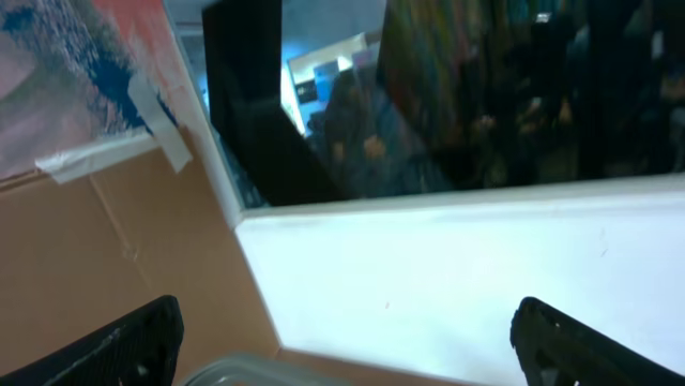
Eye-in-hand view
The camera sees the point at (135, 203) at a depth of 624 millimeters.
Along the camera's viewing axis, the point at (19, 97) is 501 millimeters out.
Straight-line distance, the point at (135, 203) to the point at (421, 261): 524 millimeters.
